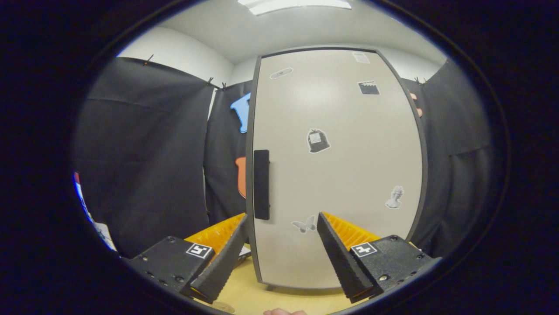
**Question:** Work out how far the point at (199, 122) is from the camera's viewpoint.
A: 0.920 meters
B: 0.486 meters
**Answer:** A

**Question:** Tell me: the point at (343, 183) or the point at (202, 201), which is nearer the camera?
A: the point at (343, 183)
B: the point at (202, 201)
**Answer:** A

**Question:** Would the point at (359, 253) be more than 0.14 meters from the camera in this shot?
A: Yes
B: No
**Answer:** B

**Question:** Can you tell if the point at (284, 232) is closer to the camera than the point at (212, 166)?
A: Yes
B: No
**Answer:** A

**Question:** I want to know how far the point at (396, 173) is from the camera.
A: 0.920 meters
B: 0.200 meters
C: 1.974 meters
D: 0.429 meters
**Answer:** B

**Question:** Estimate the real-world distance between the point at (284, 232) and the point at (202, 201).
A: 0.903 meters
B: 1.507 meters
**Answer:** A

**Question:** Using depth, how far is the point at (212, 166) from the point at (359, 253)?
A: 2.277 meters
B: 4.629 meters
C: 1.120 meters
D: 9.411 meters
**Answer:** C

